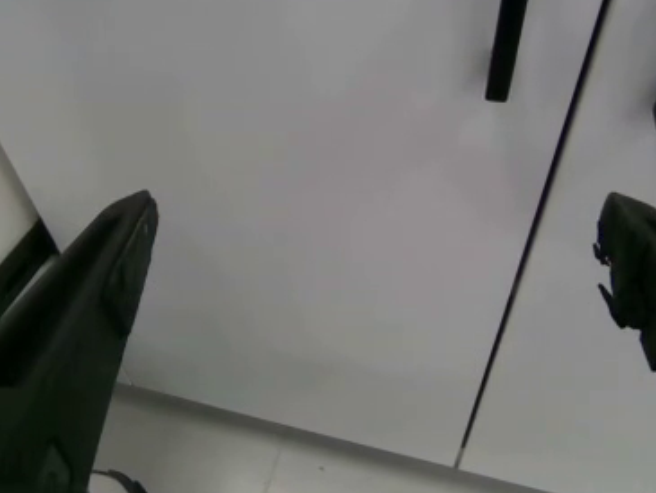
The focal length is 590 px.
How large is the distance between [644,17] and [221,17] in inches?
8.05

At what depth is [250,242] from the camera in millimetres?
451

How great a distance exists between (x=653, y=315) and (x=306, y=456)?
688 mm

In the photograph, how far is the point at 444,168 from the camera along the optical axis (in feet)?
1.12

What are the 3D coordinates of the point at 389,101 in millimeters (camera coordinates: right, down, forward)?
(33, -79, 319)

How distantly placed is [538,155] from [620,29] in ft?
0.26

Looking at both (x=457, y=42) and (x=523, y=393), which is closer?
(x=457, y=42)

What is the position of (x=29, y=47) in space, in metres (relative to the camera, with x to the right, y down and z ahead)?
(-0.186, -0.124, 0.365)

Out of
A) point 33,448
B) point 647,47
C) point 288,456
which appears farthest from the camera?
point 288,456

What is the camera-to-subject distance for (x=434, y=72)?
0.977 ft

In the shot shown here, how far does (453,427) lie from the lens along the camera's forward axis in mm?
580

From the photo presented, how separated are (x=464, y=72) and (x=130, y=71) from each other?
200 millimetres

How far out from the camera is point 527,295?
0.41 metres

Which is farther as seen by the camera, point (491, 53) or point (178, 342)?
point (178, 342)

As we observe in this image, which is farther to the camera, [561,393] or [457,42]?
[561,393]

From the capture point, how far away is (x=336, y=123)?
341 millimetres

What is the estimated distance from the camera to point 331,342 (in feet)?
1.73

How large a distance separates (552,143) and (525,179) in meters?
0.03

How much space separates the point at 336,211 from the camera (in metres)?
0.40

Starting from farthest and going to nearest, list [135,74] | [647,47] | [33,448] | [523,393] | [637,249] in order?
[523,393]
[135,74]
[647,47]
[637,249]
[33,448]

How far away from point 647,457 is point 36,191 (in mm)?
570

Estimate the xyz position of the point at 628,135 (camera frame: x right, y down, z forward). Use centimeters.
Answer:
(15.2, -5.6, 29.3)

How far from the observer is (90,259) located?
0.10 meters
